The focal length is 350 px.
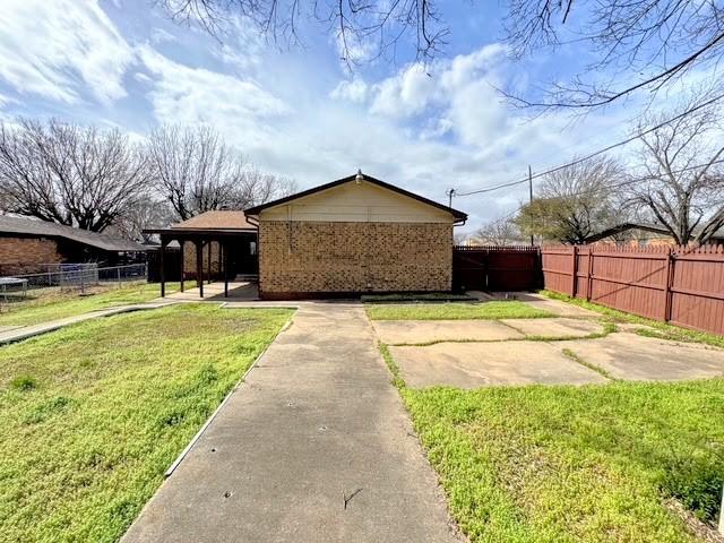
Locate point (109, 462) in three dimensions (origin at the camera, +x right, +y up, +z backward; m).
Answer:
(-2.08, -1.57, -2.84)

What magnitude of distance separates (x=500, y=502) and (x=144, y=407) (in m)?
3.61

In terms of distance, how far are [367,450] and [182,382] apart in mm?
2789

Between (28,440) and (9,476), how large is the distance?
2.03 ft

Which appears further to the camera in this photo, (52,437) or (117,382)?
(117,382)

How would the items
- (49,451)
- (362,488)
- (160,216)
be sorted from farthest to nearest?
(160,216) > (49,451) > (362,488)

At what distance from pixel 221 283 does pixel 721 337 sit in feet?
58.4

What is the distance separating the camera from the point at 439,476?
2.58 m

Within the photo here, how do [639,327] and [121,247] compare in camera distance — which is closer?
[639,327]

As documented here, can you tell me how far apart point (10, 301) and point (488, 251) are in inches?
738

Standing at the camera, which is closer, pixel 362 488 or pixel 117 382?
pixel 362 488

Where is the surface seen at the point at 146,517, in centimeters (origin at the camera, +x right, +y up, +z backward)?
(-139, -159, -222)

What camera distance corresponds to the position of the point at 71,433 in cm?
327

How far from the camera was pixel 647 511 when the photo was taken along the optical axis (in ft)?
7.26

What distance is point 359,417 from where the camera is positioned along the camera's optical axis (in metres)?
3.57

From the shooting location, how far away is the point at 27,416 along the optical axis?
11.9 ft

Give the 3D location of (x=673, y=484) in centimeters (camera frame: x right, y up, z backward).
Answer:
(224, -153, -248)

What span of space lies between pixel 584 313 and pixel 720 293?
9.65 feet

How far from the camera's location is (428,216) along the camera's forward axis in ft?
41.6

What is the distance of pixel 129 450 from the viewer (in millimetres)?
2984

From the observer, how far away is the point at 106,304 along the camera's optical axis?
11.3m

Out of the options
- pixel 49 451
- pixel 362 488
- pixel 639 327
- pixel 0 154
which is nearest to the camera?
pixel 362 488

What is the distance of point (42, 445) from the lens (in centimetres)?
309
